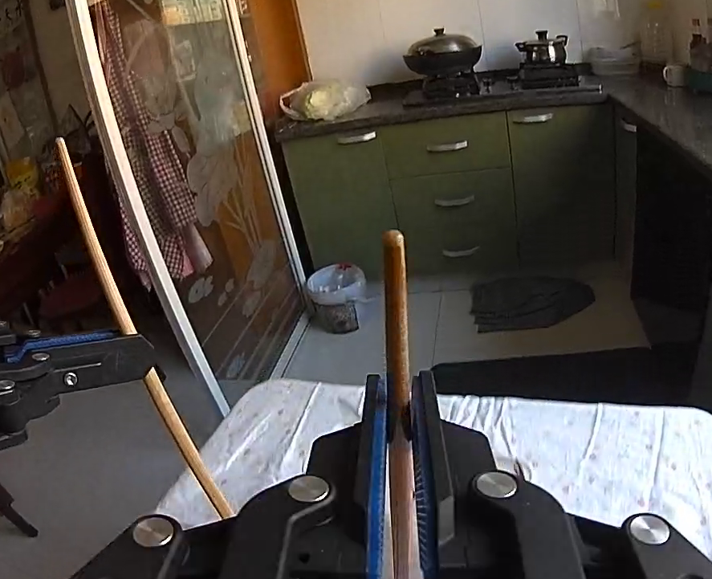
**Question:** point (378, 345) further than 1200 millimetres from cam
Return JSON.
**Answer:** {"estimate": true}

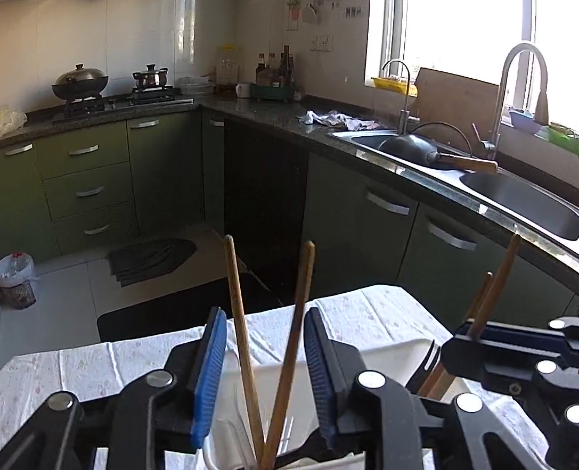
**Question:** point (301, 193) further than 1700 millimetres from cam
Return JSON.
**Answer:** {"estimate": false}

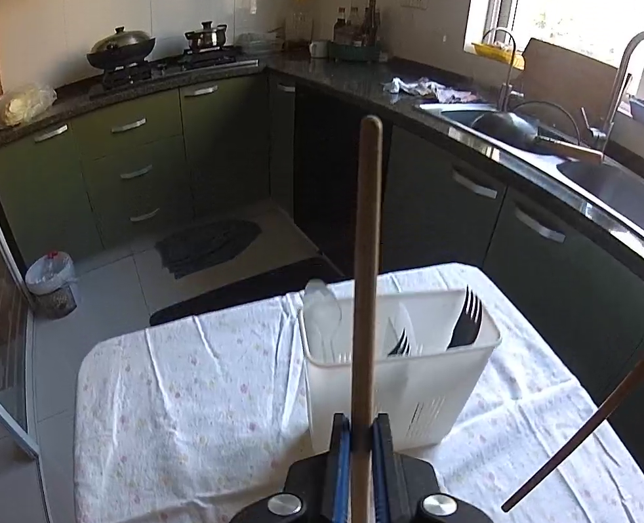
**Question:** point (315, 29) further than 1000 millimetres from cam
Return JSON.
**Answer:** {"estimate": true}

